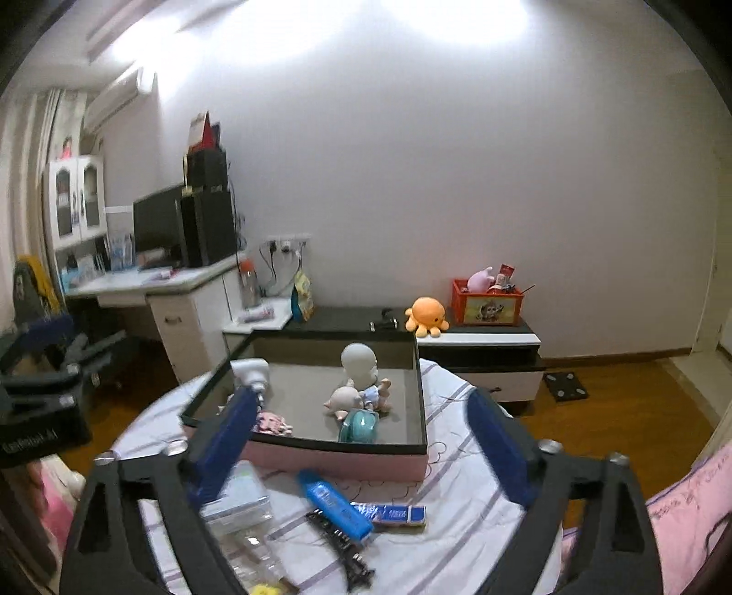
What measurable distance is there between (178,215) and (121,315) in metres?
1.537

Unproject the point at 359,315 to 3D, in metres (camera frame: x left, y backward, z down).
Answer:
(0.004, -1.404, 0.007)

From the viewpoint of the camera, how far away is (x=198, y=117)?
98.0cm

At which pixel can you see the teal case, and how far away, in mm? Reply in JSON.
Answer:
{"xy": [359, 425], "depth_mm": 275}

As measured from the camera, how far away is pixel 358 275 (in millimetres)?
1456

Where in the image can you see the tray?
[414, 389]

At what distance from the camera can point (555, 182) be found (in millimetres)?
1110

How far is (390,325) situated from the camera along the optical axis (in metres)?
1.234

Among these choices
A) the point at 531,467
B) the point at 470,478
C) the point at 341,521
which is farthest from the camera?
the point at 470,478

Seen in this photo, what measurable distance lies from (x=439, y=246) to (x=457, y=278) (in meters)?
0.189

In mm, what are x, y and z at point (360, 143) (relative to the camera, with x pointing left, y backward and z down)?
(0, -1189, -828)

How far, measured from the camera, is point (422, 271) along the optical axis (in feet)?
4.613

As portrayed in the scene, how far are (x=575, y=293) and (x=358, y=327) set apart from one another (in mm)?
1297

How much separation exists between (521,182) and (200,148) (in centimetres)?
159.3

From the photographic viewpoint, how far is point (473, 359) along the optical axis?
1157 millimetres

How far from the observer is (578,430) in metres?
0.992

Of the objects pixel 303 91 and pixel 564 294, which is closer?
pixel 303 91

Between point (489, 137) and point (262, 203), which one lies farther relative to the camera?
point (262, 203)

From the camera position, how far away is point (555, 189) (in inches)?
44.28
